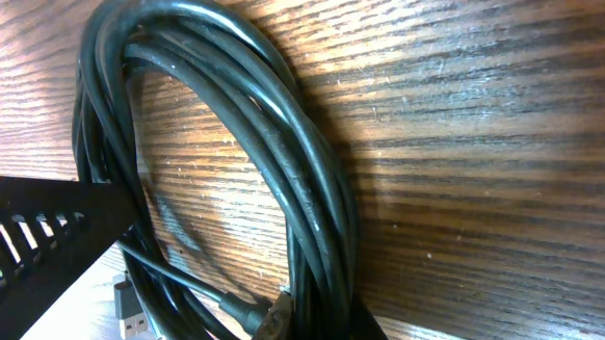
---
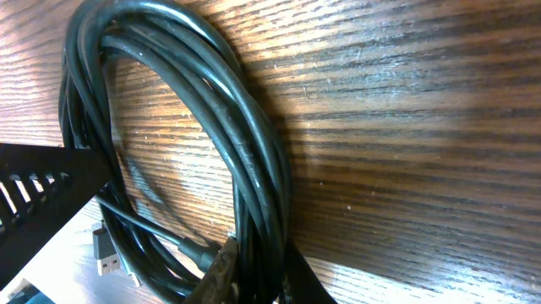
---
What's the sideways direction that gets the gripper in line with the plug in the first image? left
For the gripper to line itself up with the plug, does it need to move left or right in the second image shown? left
